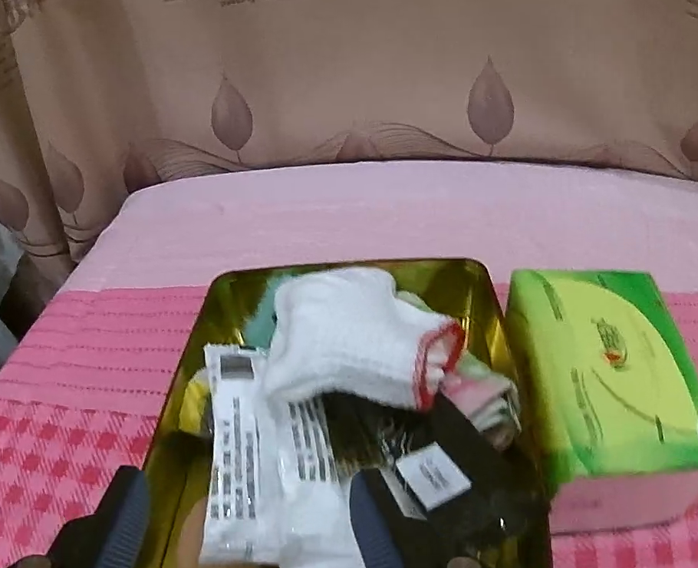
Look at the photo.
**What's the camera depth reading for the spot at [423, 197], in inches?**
~18.2 inches

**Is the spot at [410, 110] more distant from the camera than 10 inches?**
yes

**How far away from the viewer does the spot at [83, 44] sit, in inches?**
~17.2 inches

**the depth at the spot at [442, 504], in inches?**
~6.1 inches

